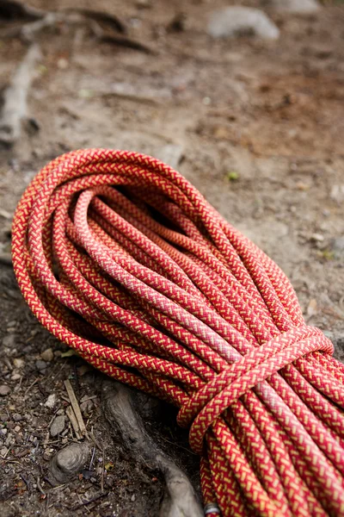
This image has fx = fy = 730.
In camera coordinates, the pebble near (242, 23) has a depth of 116.6 centimetres.
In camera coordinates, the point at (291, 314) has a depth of 66.7 centimetres.
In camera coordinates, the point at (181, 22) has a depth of 117.3 centimetres.
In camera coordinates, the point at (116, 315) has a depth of 65.7 centimetres.
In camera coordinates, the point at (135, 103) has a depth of 97.1 centimetres.
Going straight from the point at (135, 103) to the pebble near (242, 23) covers 30.5 centimetres.
